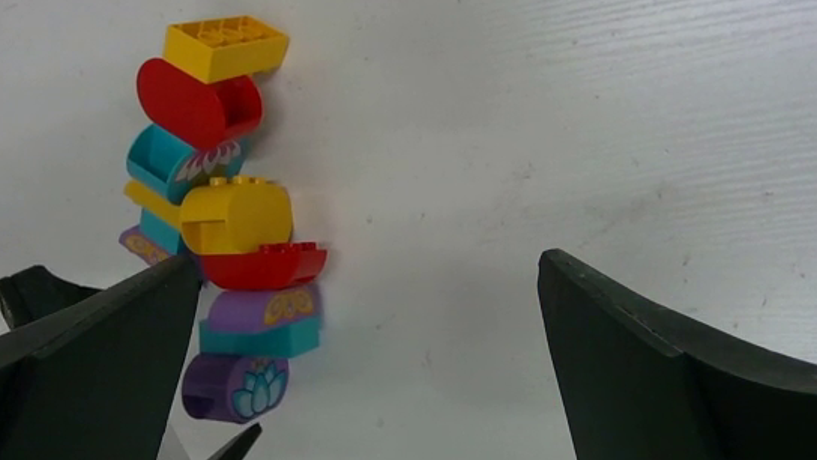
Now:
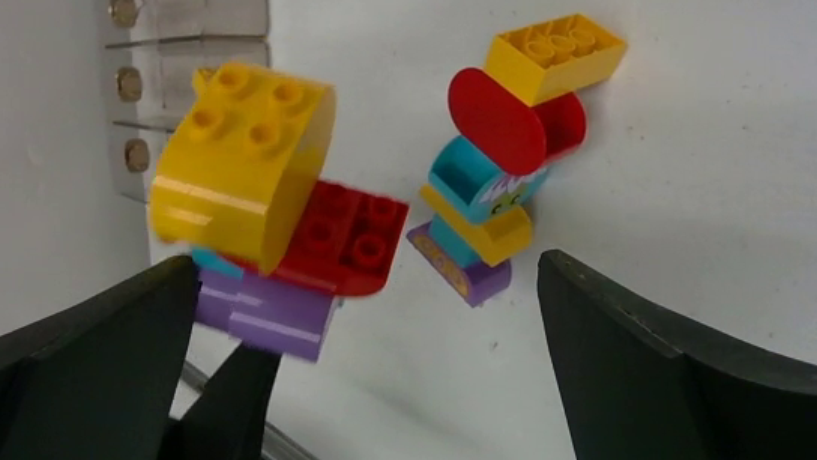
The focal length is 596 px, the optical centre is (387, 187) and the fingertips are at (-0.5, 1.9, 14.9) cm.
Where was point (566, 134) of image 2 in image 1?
[245, 113]
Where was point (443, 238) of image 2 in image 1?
[153, 231]
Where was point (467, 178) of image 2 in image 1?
[163, 161]
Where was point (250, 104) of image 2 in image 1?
out of view
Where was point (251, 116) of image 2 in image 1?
out of view
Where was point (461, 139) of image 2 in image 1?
[154, 126]
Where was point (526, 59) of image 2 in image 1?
[197, 42]
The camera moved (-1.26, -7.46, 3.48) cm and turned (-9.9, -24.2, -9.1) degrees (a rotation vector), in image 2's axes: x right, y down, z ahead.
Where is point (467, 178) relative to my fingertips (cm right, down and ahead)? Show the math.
Match in image 1: (163, 161)
Lens distortion: small
With the camera's turn undone = (163, 161) rotated by (9.9, 24.2, 9.1) degrees = (437, 45)
Parallax in y = 45 - 178 = -133 px
Pixels from centre = 45 - 187 = -142 px
Depth = (focal length × move down - pixels from centre × move ahead) / parallax = (596 × (-7.46) - (-142) × 3.48) / (-133) = (-4446.16 - (-494.16)) / (-133) = -3952 / (-133) = 29.7 cm
Right of the camera = (x - centre x) × depth / focal length = (467 - 387) × 29.7 / 596 = 4.0 cm
Down from the camera = (y - centre y) × depth / focal length = (178 - 187) × 29.7 / 596 = -0.4 cm
From the fingertips = (right, down, depth) - fingertips = (4.0, -0.4, 29.7) - (-0.5, 1.9, 14.9) = (4.5, -2.3, 14.8) cm
Between the fingers? no
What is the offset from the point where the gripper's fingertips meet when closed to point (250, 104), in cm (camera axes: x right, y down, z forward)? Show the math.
Match in image 1: out of view, so can't triangulate
Estimated depth ≈ 16.9 cm
Right of the camera = (x - centre x) × depth / focal length = (250 - 387) × 16.9 / 596 = -3.9 cm
Down from the camera = (y - centre y) × depth / focal length = (104 - 187) × 16.9 / 596 = -2.4 cm
From the fingertips = (right, down, depth) - fingertips = (-3.9, -2.4, 16.9) - (-0.5, 1.9, 14.9) = (-3.4, -4.3, 2.0) cm
Between the fingers? no
